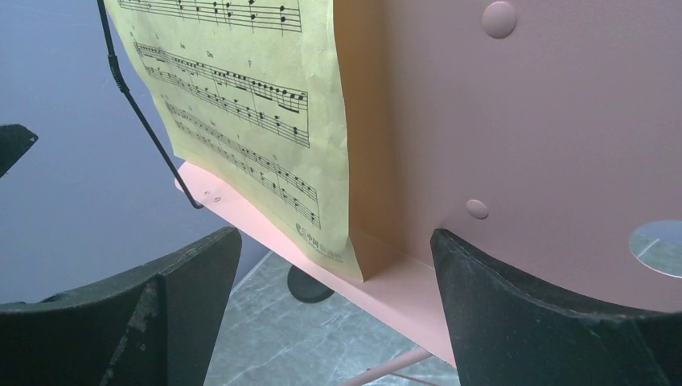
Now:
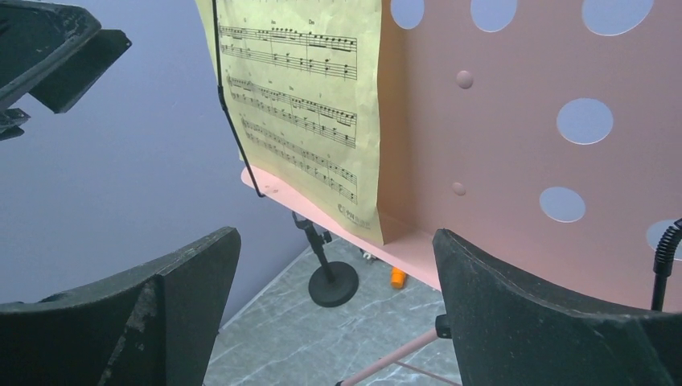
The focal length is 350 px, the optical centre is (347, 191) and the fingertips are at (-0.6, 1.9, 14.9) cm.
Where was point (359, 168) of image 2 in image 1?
[319, 178]
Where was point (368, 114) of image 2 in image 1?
[325, 92]
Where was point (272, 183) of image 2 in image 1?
[213, 188]
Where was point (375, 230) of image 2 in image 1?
[350, 263]
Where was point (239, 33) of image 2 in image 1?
out of view
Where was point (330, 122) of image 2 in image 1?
[269, 107]
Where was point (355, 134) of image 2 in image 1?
[307, 126]
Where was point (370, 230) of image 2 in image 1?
[342, 263]
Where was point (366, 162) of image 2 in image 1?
[328, 170]
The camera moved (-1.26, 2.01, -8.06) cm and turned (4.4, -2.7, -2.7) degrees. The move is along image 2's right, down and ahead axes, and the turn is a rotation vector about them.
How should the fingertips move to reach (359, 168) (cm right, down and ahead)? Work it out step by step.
In image 1: (319, 178)
Lens distortion: small
Without the rotation = (319, 178) rotated by (-4.4, 2.7, 2.7) degrees = (336, 204)
Parallax in y = 204 - 168 = 36 px
Pixels from centre = 204 - 191 = 13 px
Depth = (focal length × move down - pixels from centre × move ahead) / parallax = (350 × 2.01 - 13 × (-8.06)) / 36 = (703.5 - (-104.78)) / 36 = 808.28 / 36 = 22.5 cm
Right of the camera = (x - centre x) × depth / focal length = (359 - 347) × 22.5 / 350 = 0.8 cm
Down from the camera = (y - centre y) × depth / focal length = (168 - 191) × 22.5 / 350 = -1.5 cm
From the fingertips = (right, down, depth) - fingertips = (0.8, -1.5, 22.5) - (-0.6, 1.9, 14.9) = (1.4, -3.4, 7.6) cm
Between the fingers? no
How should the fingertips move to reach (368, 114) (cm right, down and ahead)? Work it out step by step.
In image 1: (325, 92)
Lens distortion: small
Without the rotation = (325, 92) rotated by (-4.4, 2.7, 2.7) degrees = (346, 120)
Parallax in x = 346 - 368 = -22 px
Pixels from centre = 346 - 347 = -1 px
Depth = (focal length × move right - pixels from centre × move ahead) / parallax = (350 × (-1.26) - (-1) × (-8.06)) / (-22) = (-441 - 8.06) / (-22) = -449.06 / (-22) = 20.4 cm
Right of the camera = (x - centre x) × depth / focal length = (368 - 347) × 20.4 / 350 = 1.2 cm
Down from the camera = (y - centre y) × depth / focal length = (114 - 191) × 20.4 / 350 = -4.5 cm
From the fingertips = (right, down, depth) - fingertips = (1.2, -4.5, 20.4) - (-0.6, 1.9, 14.9) = (1.8, -6.4, 5.5) cm
Between the fingers? no
